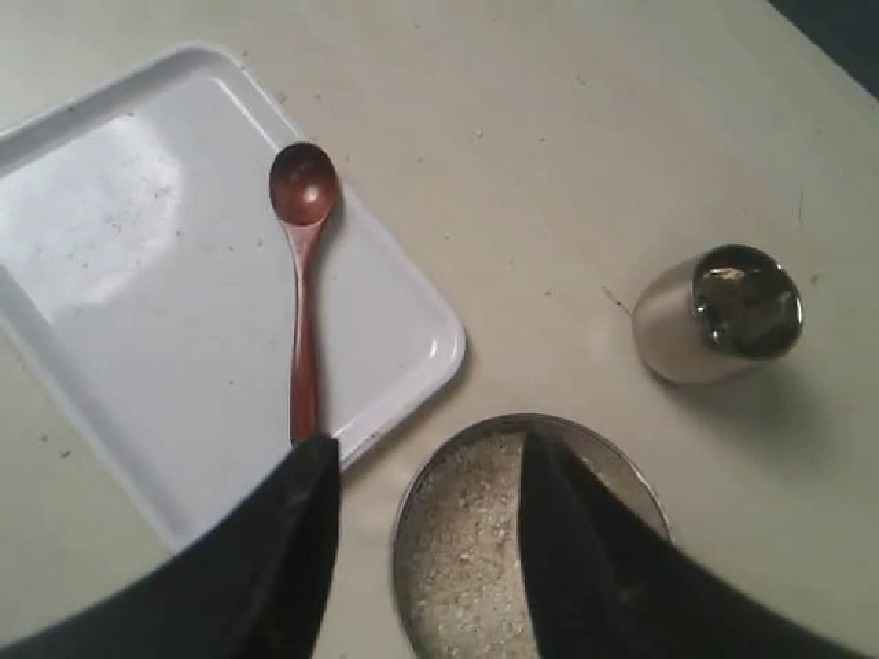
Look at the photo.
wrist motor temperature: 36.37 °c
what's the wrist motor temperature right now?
the wrist motor is at 36.37 °c.
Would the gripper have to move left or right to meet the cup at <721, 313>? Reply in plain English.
Right, no doubt.
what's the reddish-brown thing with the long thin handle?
a wooden-looking spoon
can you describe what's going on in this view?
a pale, speckled tabletop is seen from above, with a white tray holding a reddish-brown spoon on the left. a shiny metal cup sits on the right and a round dish is at the bottom. two dark gripper fingers reach in from the bottom edge.
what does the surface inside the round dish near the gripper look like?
it has a mottled, grainy look with pale and brownish specks.
